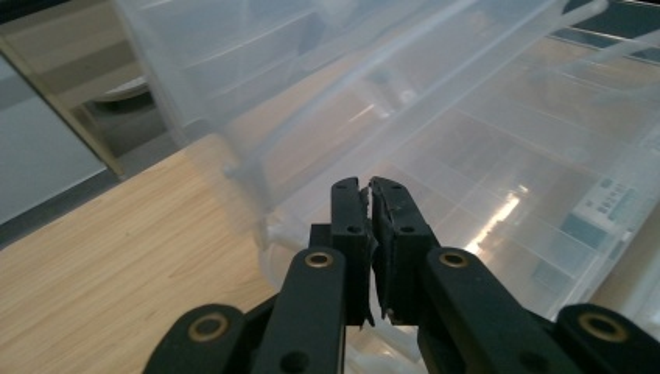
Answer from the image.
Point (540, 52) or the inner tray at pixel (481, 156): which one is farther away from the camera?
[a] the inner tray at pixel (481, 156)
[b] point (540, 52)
b

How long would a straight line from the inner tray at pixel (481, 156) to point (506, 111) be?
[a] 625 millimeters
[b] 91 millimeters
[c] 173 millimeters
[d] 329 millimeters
b

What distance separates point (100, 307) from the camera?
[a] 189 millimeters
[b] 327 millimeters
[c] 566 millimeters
b

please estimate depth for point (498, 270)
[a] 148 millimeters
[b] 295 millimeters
b

